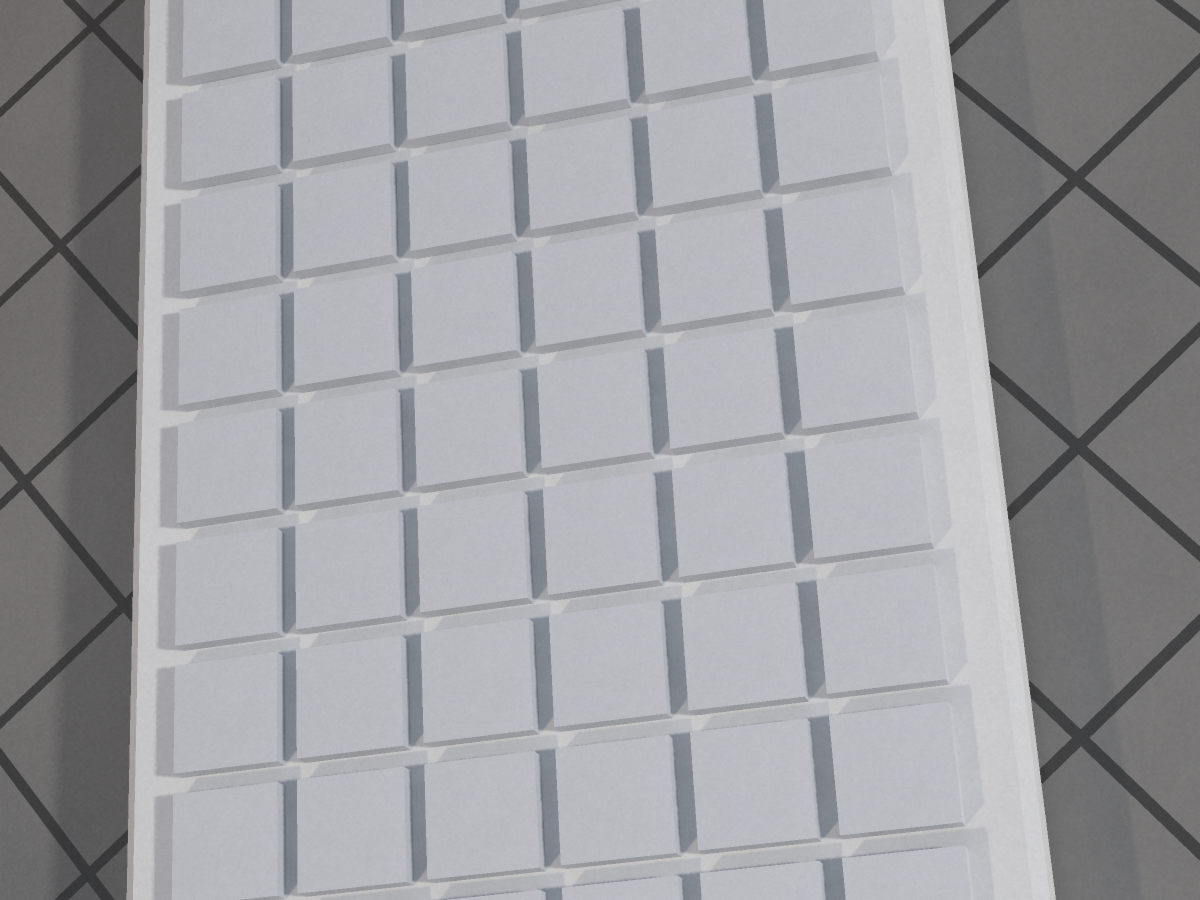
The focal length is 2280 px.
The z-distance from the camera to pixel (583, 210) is 33.8 centimeters.
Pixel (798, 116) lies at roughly 33.4 centimeters from the camera.
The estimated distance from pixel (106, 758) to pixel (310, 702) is 4.4 centimeters.
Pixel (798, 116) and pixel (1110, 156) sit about 4.7 centimeters from each other.
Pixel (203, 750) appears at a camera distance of 32.6 centimeters.
